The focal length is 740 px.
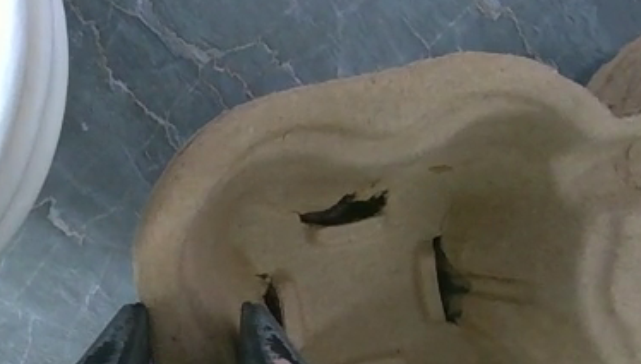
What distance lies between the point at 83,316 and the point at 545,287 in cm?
12.6

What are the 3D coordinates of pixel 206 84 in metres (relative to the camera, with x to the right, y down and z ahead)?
(-0.034, -0.028, 0.217)

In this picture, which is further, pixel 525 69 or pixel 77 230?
pixel 77 230

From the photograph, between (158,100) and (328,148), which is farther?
(158,100)

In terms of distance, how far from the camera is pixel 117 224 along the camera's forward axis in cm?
21.1

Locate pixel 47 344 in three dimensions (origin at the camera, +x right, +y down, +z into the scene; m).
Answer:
(-0.080, 0.048, 0.206)

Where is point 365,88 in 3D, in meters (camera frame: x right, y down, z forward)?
(0.008, -0.017, 0.144)

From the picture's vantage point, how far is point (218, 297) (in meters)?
0.15

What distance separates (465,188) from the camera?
0.609ft

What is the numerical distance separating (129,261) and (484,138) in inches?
4.19

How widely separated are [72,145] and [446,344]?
0.12 meters

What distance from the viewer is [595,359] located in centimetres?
16.3

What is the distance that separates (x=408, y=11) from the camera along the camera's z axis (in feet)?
0.76

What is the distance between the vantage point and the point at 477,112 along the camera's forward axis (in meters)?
0.15

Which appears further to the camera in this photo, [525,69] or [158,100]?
[158,100]

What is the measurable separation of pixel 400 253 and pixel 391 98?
2.30 inches

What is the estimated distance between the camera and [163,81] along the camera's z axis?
21.4cm

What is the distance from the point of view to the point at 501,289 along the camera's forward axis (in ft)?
0.59

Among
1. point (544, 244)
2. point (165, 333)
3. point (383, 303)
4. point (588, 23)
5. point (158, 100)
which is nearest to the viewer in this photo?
point (165, 333)

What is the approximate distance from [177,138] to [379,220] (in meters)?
0.07

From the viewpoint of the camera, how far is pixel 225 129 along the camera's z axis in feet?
0.46

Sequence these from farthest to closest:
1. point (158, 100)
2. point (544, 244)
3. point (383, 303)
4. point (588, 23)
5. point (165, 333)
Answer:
point (588, 23) > point (158, 100) > point (383, 303) > point (544, 244) > point (165, 333)

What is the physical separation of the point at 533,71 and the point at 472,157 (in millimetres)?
30
